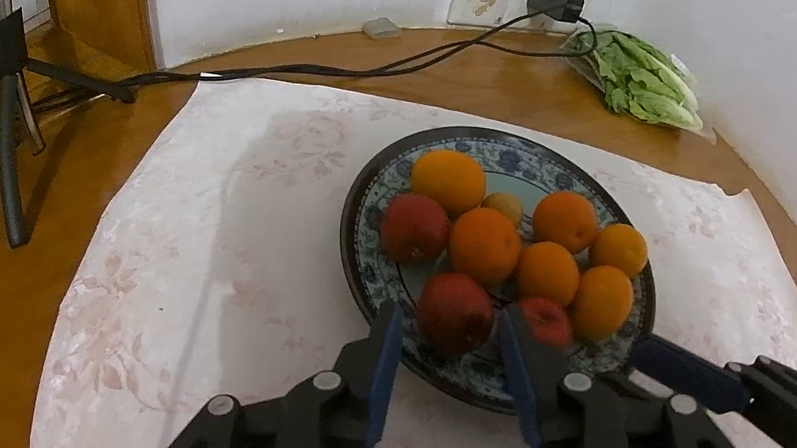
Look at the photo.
Q: If the red apple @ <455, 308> were slid to the patterned plate @ <523, 168>, which way would it move in the image, down or up?
A: up
Q: Does moving the red apple to where the patterned plate @ <523, 168> is mean moving it farther from the camera or closer to the camera?
A: farther
Q: If the gripper picked up the patterned plate @ <523, 168>, would it bring it closer to the camera or farther from the camera to place it at the pale floral cloth @ <211, 281>?
A: closer
Q: Does the red apple measure narrower than 0.016 metres? Return a boolean.
A: false
Q: From the viewpoint of the camera, is the red apple to the right or left of the pale floral cloth @ <211, 281>?
A: right
Q: Move the patterned plate @ <523, 168>, not the camera: which way, horizontally, gets it centred in the image?
A: left
Q: On screen, must the pale floral cloth @ <211, 281> move down or up to reach the patterned plate @ <523, 168>?
A: up
